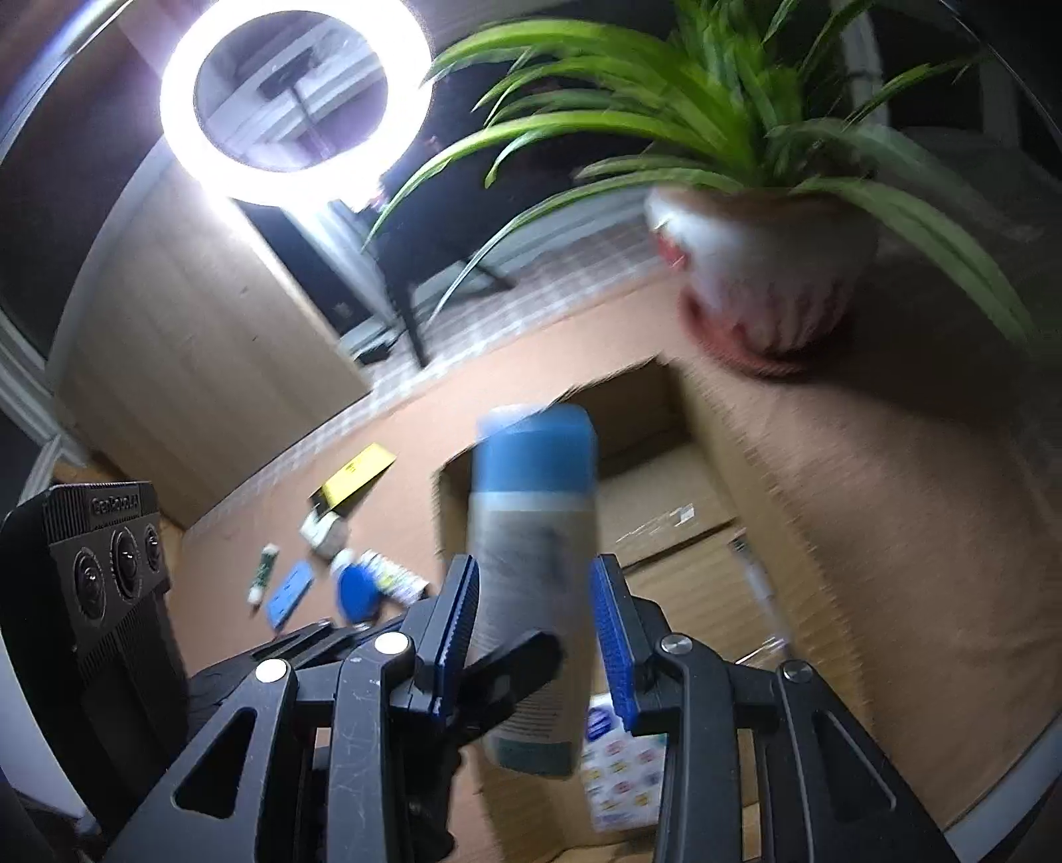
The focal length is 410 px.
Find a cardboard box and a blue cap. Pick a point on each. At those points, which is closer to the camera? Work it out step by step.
Cardboard box: at (680, 483), depth ~ 24.8 cm
Blue cap: at (547, 451), depth ~ 13.6 cm
Comparison: 13.6 < 24.8
Closer: blue cap
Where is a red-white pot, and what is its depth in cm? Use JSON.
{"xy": [772, 265], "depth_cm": 17.3}
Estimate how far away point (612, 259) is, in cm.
41.9
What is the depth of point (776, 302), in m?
0.20
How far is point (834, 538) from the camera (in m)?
0.19
